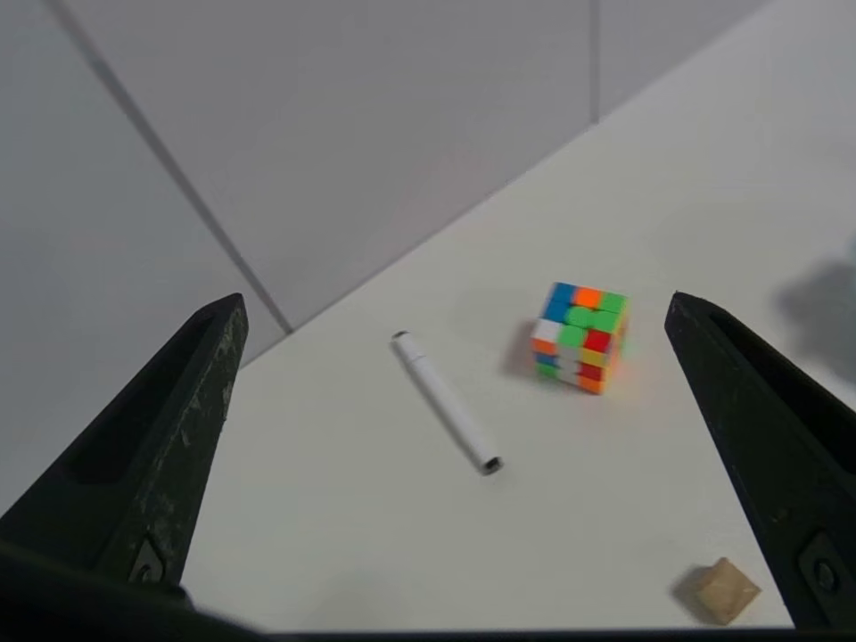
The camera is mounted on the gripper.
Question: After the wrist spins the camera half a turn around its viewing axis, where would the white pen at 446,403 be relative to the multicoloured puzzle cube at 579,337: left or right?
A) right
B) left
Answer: A) right

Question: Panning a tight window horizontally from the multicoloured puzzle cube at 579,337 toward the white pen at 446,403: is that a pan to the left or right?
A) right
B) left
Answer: B) left

